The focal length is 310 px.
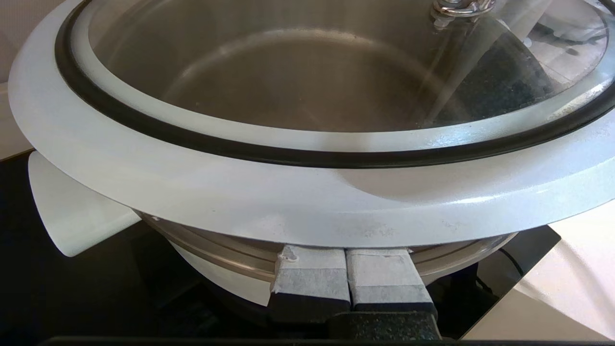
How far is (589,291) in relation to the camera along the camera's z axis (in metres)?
0.282

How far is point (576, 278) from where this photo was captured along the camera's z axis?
0.287 meters

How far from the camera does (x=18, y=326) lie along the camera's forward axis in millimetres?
226

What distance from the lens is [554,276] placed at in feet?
0.943

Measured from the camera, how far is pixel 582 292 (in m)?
0.281

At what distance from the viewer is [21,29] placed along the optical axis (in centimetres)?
31.1

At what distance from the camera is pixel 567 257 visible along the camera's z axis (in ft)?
0.983

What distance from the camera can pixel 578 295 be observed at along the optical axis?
0.916ft
